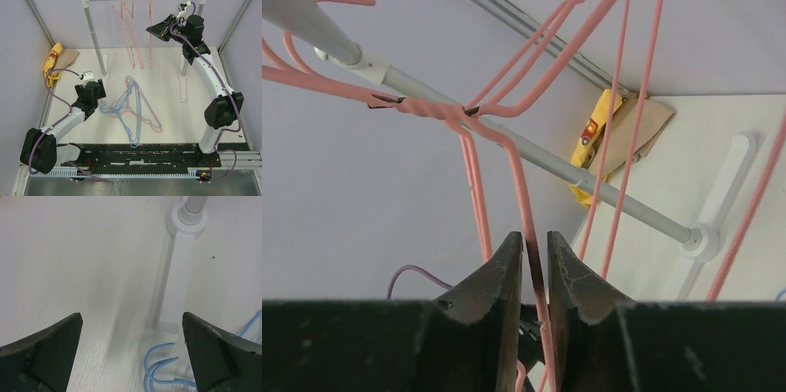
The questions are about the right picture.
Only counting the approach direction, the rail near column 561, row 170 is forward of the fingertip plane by 21.4 centimeters.
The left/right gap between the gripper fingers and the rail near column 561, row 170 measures 3.1 centimeters to the right.
